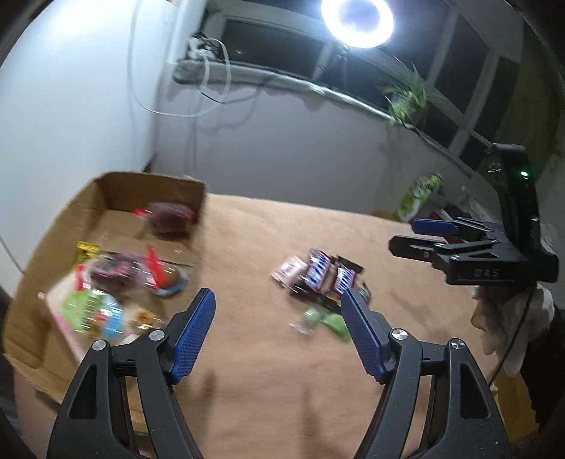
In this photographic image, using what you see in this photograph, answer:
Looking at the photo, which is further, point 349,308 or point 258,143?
point 258,143

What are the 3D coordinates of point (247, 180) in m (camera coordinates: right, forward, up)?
(-0.113, 0.770, 0.198)

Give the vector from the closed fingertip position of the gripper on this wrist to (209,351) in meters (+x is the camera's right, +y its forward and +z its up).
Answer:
(-0.062, 0.039, -0.072)

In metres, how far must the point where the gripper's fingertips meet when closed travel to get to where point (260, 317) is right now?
0.096

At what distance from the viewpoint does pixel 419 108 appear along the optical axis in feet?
1.902

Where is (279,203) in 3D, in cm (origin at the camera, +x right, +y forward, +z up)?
(0.3, 36.2, 5.2)

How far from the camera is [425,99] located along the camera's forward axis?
562 mm

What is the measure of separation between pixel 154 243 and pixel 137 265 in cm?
8.9

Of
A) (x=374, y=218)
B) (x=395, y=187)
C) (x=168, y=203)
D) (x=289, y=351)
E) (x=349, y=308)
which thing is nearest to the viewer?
(x=349, y=308)

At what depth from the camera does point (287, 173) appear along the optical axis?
0.771 m

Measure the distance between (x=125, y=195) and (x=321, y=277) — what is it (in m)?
0.277

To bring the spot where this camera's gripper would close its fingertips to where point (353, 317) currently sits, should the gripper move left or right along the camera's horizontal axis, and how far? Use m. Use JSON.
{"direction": "right", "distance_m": 0.036}

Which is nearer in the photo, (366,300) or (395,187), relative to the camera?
(366,300)

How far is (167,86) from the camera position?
48.3 centimetres

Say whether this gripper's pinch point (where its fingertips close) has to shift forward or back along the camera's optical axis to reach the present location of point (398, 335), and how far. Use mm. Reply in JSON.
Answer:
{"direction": "back", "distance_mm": 61}

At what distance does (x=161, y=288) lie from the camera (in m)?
0.149

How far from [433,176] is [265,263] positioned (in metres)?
0.971

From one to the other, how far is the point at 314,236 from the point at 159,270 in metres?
0.228

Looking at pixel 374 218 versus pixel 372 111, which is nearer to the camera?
pixel 374 218

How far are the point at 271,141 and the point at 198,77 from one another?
0.325m

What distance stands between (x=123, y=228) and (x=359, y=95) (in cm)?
81.9

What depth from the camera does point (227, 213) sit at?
0.307 m

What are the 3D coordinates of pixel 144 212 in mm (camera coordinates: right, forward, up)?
(-157, 220, 26)

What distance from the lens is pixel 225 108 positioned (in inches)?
22.82

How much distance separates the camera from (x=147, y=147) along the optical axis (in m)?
0.538

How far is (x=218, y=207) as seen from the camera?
0.312 m

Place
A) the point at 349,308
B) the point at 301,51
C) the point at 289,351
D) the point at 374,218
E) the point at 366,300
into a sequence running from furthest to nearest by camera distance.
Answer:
the point at 301,51, the point at 374,218, the point at 366,300, the point at 289,351, the point at 349,308
